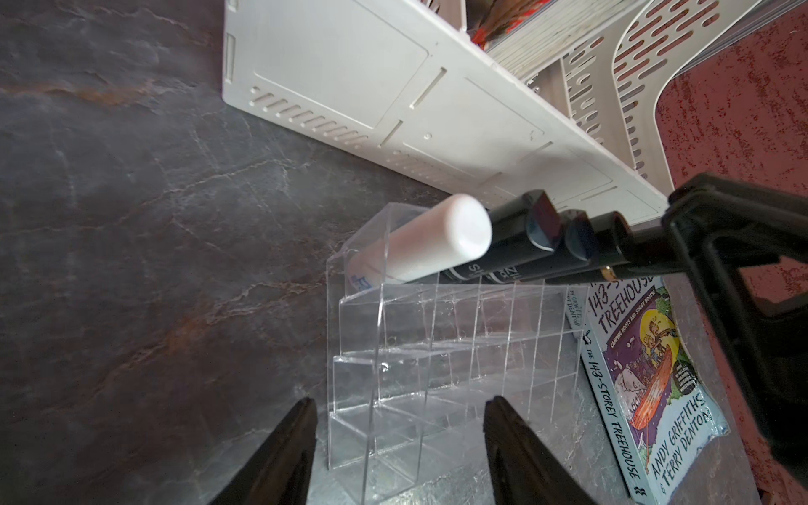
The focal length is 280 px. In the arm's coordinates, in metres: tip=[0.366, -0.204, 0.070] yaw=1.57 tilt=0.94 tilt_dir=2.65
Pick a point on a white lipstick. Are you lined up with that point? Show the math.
White lipstick: at (437, 245)
Where the gripper would land if it went straight down: (338, 392)
Error right in the picture ≈ -0.008 m, after correcting for the viewing angle (in raw pixels, the point is right of the landing spot)
Error up in the picture ≈ 0.044 m
Picture right, in the arm's axes = (cos(yaw), sin(yaw)) = (cos(1.57), sin(1.57)) = (0.001, 1.000)
Picture up, in the arm's axes = (-sin(yaw), cos(yaw)) = (-1.000, 0.001)
Move = error right × picture right + error up × picture up = -0.008 × (0.001, 1.000) + 0.044 × (-1.000, 0.001) = (-0.044, -0.008) m
New position = tip + move = (0.366, -0.204) + (-0.044, -0.008) = (0.322, -0.212) m
Length of the move = √((-0.044)² + (-0.008)²) = 0.045 m
Lined up (within 0.02 m)? 0.045 ≥ 0.02, so no
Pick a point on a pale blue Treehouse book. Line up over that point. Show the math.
Pale blue Treehouse book: at (646, 393)
Where the gripper would land if it went straight down: (338, 392)
Error right in the picture ≈ 0.292 m
Error up in the picture ≈ -0.017 m
Picture right, in the arm's axes = (cos(yaw), sin(yaw)) = (cos(1.57), sin(1.57)) = (0.001, 1.000)
Picture up, in the arm's axes = (-sin(yaw), cos(yaw)) = (-1.000, 0.001)
Move = error right × picture right + error up × picture up = 0.292 × (0.001, 1.000) + (-0.017) × (-1.000, 0.001) = (0.017, 0.292) m
New position = tip + move = (0.366, -0.204) + (0.017, 0.292) = (0.383, 0.088) m
Length of the move = √(0.017² + 0.292²) = 0.292 m
Lined up before the move (within 0.02 m)? 0.292 ≥ 0.02, so no
